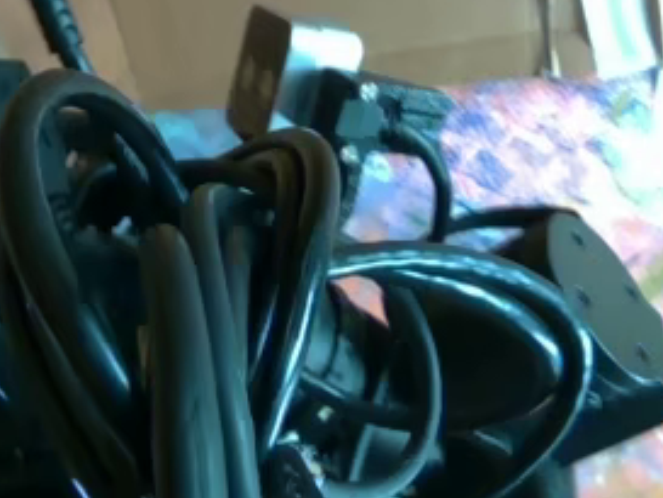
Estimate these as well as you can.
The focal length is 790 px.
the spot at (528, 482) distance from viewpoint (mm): 300
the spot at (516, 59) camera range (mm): 768
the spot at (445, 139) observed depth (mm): 841
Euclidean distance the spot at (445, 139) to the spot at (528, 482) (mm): 578
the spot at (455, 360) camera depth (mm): 257
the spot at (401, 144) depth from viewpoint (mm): 236
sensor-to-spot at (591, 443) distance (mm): 268
